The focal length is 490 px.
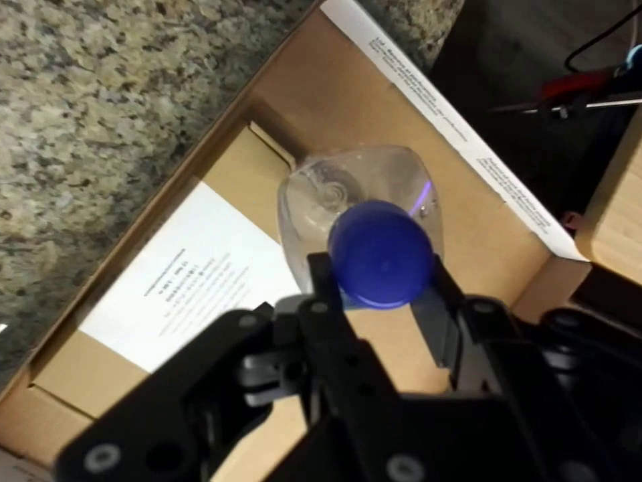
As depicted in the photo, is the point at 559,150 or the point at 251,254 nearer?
the point at 251,254

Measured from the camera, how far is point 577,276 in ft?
1.460

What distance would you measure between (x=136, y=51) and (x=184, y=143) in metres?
0.068

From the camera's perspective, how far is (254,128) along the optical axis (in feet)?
1.092

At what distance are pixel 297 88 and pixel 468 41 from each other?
116.1 cm

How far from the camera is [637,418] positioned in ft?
0.358

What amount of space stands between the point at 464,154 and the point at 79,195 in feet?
0.987

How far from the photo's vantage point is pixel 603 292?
0.514 m

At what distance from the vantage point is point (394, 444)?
0.074 meters

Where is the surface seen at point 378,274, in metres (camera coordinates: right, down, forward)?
(0.017, 0.010, 0.151)

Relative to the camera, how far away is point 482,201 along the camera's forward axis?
17.24 inches

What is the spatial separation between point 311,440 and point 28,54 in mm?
324

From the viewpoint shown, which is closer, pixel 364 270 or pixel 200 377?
pixel 200 377

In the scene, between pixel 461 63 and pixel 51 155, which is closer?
pixel 51 155

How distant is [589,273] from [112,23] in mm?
427

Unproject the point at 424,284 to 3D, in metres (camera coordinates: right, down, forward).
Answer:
(0.032, 0.014, 0.155)

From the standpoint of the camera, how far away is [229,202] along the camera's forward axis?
33.9 centimetres

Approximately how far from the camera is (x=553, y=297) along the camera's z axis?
0.450 meters

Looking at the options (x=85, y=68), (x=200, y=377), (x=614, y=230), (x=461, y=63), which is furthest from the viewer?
(x=461, y=63)

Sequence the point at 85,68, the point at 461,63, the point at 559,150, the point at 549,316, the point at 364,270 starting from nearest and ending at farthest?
the point at 549,316 < the point at 364,270 < the point at 85,68 < the point at 461,63 < the point at 559,150

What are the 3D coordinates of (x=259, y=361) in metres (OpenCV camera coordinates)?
(-0.015, 0.028, 0.114)

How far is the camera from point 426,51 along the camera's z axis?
1.302 ft

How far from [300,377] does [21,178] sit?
0.286 m
